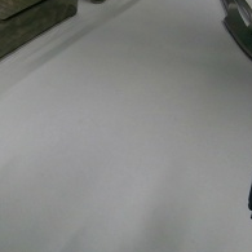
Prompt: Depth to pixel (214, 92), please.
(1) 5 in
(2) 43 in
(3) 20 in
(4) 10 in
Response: 4

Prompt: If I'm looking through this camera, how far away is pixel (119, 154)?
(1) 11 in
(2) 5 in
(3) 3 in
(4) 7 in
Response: 4

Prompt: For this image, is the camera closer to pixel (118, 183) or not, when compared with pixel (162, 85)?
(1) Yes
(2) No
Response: 1

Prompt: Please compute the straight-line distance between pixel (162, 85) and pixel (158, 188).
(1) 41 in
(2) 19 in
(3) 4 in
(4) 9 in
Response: 3

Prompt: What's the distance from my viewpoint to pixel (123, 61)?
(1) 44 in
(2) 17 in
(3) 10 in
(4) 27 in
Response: 3

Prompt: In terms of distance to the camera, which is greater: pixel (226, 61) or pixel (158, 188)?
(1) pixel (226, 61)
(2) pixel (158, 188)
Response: 1

